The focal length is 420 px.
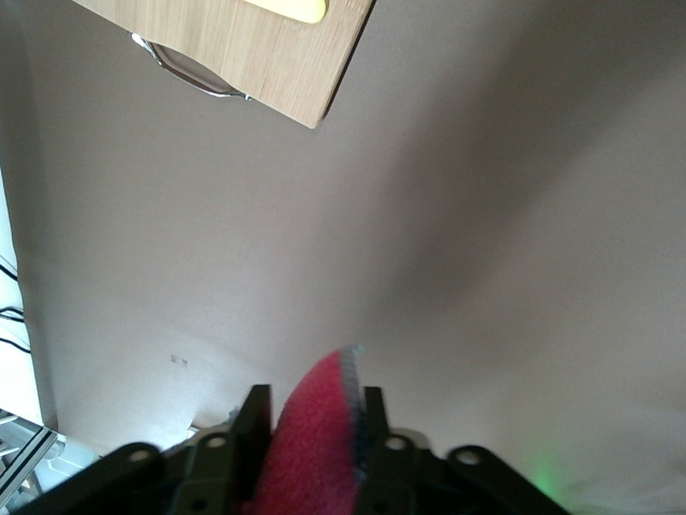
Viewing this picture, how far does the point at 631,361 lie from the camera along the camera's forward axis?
441 millimetres

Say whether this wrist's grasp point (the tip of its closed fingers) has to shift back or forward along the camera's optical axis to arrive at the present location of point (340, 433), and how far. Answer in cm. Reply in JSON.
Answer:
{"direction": "back", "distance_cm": 3.9}

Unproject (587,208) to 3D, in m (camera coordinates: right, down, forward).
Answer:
(0.207, -0.043, 0.352)

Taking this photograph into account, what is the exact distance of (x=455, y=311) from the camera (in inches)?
18.21

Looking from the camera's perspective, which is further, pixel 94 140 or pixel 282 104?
pixel 94 140

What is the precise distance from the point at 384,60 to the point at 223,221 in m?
0.25

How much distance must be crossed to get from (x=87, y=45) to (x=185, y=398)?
601mm

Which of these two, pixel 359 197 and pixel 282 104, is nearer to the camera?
pixel 282 104

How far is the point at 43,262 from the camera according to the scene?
1.998 ft

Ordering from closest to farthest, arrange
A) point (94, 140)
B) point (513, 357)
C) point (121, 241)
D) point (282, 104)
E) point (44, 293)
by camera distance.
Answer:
point (282, 104)
point (94, 140)
point (513, 357)
point (121, 241)
point (44, 293)

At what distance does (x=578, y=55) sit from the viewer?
0.941 feet

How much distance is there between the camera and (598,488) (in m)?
0.61

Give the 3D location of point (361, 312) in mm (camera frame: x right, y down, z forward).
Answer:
(19, 64, 501)

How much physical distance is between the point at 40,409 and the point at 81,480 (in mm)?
1173

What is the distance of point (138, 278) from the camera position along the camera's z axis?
0.57 m

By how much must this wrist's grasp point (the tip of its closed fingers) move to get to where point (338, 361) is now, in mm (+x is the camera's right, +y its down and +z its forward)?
(8, -21, -6)

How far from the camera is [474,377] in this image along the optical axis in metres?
0.52

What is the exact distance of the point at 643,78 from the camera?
11.25 inches

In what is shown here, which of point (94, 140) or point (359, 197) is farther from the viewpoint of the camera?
point (94, 140)

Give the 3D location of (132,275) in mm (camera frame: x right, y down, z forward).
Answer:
(-296, 22, 572)

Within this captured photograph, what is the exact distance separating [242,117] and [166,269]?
0.858 feet

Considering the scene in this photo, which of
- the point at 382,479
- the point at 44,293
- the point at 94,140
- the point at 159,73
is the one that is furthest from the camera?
the point at 44,293

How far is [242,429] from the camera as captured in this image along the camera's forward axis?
0.412ft

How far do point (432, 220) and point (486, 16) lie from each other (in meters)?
0.17

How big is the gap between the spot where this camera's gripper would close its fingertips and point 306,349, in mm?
419

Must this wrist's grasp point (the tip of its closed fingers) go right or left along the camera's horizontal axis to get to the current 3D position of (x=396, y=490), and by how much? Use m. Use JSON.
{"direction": "right", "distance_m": 0.022}

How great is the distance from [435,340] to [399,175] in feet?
0.72
